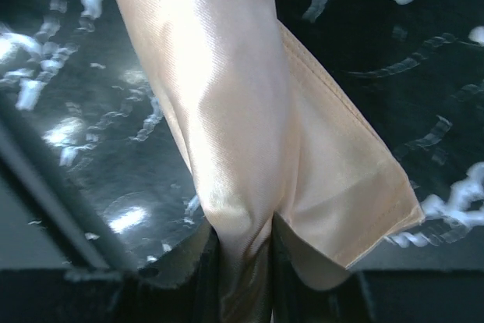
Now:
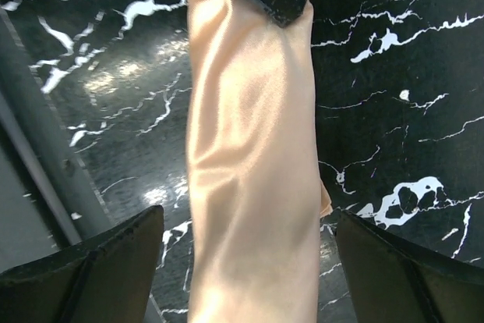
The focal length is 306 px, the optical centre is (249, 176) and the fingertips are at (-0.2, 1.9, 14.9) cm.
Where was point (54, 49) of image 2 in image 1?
[17, 56]
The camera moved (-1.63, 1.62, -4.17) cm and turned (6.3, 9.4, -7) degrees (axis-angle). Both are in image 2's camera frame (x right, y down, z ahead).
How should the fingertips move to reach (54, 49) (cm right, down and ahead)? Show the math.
Same point in image 1: (17, 56)
Lens distortion: small
Corrected for the turn = (17, 56) rotated by (-6.3, -9.4, 7) degrees = (-43, 46)
Disparity in x = -43 - 54 = -97 px
Pixels from centre = -43 - 249 = -292 px
Depth = (focal length · move right - pixels from centre · move ahead) / disparity = (306 · (-1.63) - (-292) · (-4.17)) / (-97) = (-498.78 - 1217.64) / (-97) = -1716.42 / (-97) = 17.7 cm
Right of the camera ≈ -11.5 cm
Down from the camera ≈ -7.4 cm
From the fingertips = (right, down, depth) - fingertips = (-11.5, -7.4, 17.7) - (-0.2, 1.9, 14.9) = (-11.3, -9.3, 2.8) cm
Between the fingers? no
